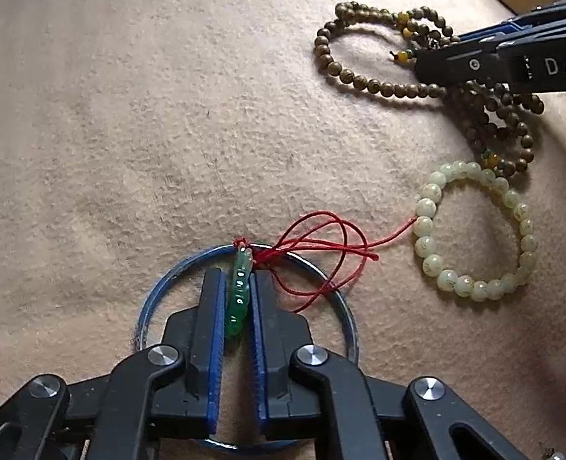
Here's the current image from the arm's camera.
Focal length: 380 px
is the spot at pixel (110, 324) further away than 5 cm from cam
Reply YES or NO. YES
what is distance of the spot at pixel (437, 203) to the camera 14.3 cm
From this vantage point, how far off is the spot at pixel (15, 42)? 14.8 cm
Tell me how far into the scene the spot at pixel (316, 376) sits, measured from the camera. 7.4 cm
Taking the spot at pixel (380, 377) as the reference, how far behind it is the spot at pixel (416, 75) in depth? 5.4 cm
